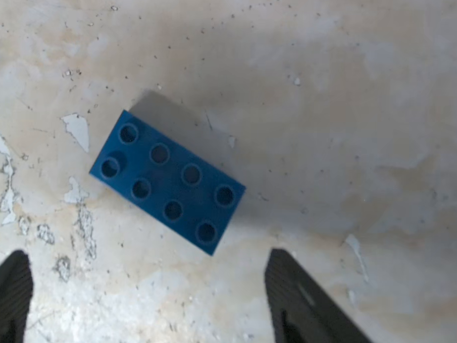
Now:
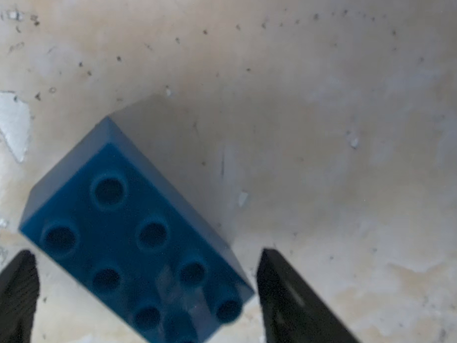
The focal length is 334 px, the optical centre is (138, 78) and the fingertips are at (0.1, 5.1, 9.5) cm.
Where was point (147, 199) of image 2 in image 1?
[152, 136]
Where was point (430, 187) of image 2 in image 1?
[378, 95]
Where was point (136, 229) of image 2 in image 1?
[148, 153]
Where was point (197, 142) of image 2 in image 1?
[187, 112]
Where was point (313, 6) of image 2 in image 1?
[228, 11]
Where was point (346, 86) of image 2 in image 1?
[273, 48]
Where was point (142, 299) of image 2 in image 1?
[166, 198]
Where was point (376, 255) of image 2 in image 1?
[361, 161]
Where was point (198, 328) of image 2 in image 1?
[209, 213]
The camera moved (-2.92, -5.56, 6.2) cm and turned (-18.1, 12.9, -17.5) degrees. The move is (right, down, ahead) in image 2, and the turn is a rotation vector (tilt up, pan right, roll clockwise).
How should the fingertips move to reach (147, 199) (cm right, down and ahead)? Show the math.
Match in image 1: (152, 136)
Lens distortion: small
Without the rotation = (152, 136) rotated by (18.1, -12.9, 17.5) degrees = (75, 21)
Shift in y = 21 - 199 = -178 px
Pixels from centre = 21 - 78 = -57 px
Depth = (focal length * move down - pixels from centre * move ahead) / shift = (334 * (-5.56) - (-57) * 6.2) / (-178) = (-1857.04 - (-353.4)) / (-178) = -1503.64 / (-178) = 8.4 cm
Right of the camera: about 0.2 cm
Down from the camera: about 2.9 cm
Offset = (right, down, depth) - fingertips = (0.2, 2.9, 8.4) - (0.1, 5.1, 9.5) = (0.1, -2.2, -1.1) cm
Is that point where the fingertips would close? no
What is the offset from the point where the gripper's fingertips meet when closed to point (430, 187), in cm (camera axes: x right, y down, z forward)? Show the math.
Match in image 1: (378, 95)
Lens distortion: small
Without the rotation = (378, 95) rotated by (18.1, -12.9, 17.5) degrees = (281, 47)
Shift in x = 281 - 430 = -149 px
Pixels from centre = 281 - 138 = 143 px
Depth = (focal length * move right - pixels from centre * move ahead) / shift = (334 * (-2.92) - 143 * 6.2) / (-149) = (-975.28 - 886.6) / (-149) = -1861.88 / (-149) = 12.5 cm
Right of the camera: about 10.9 cm
Down from the camera: about 3.8 cm
Offset = (right, down, depth) - fingertips = (10.9, 3.8, 12.5) - (0.1, 5.1, 9.5) = (10.8, -1.3, 3.0) cm
Is that point where the fingertips would close? no
